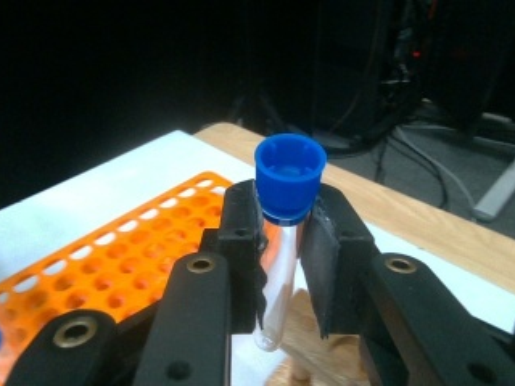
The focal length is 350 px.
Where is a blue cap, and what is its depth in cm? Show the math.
Location: (290, 155)
Edges: (290, 134), (290, 224)
Apparent size = 224 - 134 = 90 px
Physical size ≈ 2.2 cm
Depth = focal length * physical size / apparent size = 350 * 2.2 / 90 = 8.6 cm
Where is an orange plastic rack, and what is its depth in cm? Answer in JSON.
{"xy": [105, 274], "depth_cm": 27.4}
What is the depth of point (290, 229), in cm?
8.7
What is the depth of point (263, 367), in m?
0.257
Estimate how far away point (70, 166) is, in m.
1.142
